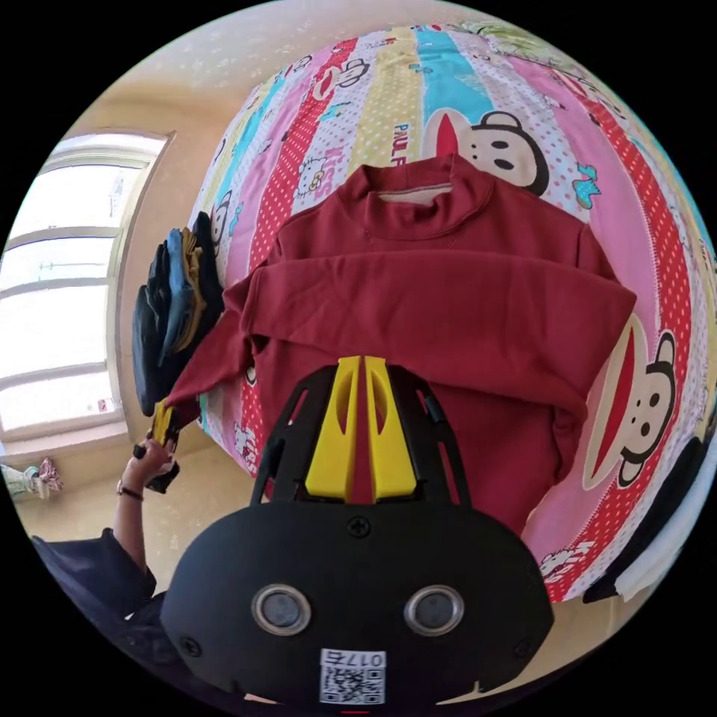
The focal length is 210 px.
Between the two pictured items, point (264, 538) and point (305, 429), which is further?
point (305, 429)

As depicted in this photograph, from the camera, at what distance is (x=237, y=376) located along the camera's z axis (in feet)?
1.22

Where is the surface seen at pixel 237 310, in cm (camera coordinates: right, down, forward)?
(-19.7, -9.0, 30.0)

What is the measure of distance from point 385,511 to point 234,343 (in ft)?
1.32

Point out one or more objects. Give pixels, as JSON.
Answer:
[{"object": "bright window", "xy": [60, 299]}, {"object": "cartoon-print sheet", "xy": [418, 97]}, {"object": "red long sleeve", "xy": [448, 299]}]

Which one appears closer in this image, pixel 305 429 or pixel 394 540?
pixel 394 540

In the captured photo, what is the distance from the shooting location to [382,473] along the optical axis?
6.3cm

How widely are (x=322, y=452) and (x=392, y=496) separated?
28 millimetres

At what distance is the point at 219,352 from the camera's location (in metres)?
0.37

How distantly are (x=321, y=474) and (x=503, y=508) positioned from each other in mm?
234

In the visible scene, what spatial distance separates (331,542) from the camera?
40 millimetres

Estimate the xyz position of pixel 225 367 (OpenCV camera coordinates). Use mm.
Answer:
(-263, 2, 368)

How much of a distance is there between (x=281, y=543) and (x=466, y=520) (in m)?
0.05

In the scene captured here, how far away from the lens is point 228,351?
1.204 feet

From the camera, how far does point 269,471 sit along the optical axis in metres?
0.07

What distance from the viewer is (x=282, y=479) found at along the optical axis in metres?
0.06

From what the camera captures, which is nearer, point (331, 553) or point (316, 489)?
point (331, 553)

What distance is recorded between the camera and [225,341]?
0.37m
